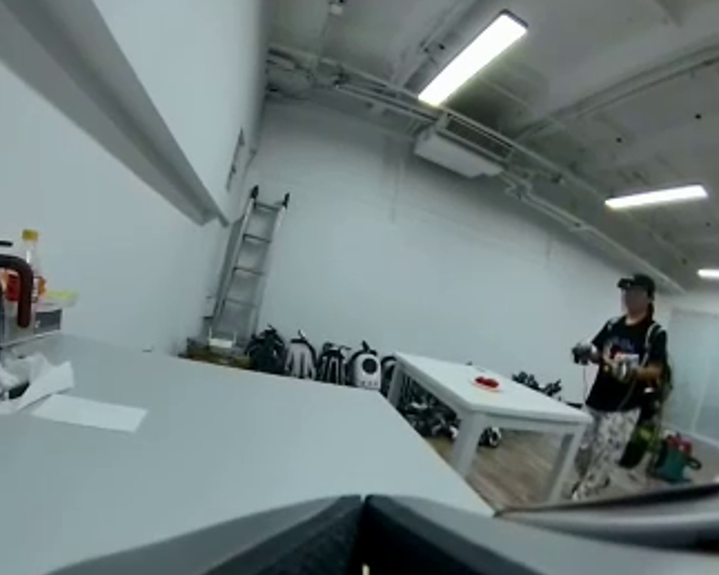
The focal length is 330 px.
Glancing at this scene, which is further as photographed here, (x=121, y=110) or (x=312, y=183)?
(x=312, y=183)

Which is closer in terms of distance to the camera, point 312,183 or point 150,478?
point 150,478

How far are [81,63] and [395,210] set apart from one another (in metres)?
3.182

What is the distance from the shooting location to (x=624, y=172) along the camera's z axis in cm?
369.8

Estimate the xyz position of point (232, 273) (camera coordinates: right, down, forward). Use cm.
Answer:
(-118.3, -15.1, 303.5)

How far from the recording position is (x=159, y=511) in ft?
0.816

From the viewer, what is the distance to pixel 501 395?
1.117 meters

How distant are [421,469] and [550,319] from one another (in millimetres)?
4528

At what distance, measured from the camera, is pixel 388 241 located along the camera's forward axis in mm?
3583

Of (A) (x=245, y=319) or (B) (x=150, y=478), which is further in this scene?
(A) (x=245, y=319)

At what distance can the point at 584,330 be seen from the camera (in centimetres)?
445.4

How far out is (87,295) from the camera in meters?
0.967

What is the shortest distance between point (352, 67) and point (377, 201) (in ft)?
4.418

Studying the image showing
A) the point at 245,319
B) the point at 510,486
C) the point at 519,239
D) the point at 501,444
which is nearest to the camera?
the point at 510,486

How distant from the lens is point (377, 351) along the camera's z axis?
3498 millimetres

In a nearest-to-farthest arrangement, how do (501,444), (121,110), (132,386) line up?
(132,386)
(121,110)
(501,444)

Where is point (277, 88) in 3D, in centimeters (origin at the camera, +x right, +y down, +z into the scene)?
(-81.1, -203.1, 314.9)

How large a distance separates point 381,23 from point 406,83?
27.44 inches

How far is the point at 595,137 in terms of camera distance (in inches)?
128.18

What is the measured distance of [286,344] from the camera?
3.158 metres

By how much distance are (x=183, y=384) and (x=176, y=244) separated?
5.197 ft

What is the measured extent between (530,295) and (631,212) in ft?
6.675

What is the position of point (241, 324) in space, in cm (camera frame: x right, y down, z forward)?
(-112.8, 33.8, 308.7)
